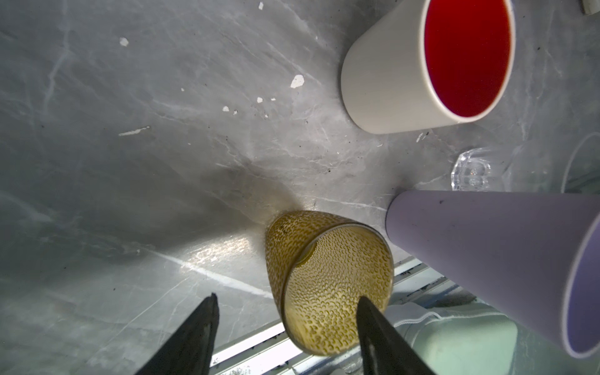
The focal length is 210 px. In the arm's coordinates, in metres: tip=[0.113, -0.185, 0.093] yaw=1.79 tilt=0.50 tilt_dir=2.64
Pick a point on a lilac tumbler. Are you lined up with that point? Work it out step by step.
Lilac tumbler: pixel (513, 245)
Going straight down, the gripper lands at: (277, 295)
Offset right in the image ≈ 0.136 m
Offset up in the image ≈ 0.017 m
Image right, in the arm's axes = (cos(yaw), sin(yaw)) = (cos(1.79), sin(1.79)) = (-0.217, 0.976)
Image up, in the arm's axes = (-sin(yaw), cos(yaw)) = (-0.976, -0.217)
Move = offset right × image right + offset up × image up = 0.136 × (-0.217, 0.976) + 0.017 × (-0.976, -0.217) = (-0.046, 0.129) m
Target = tip + move = (0.113, -0.185) + (-0.046, 0.129) = (0.067, -0.056) m
Distance to move = √((-0.046)² + 0.129²) = 0.137 m
Lined up (within 0.02 m)? 0.137 ≥ 0.02, so no
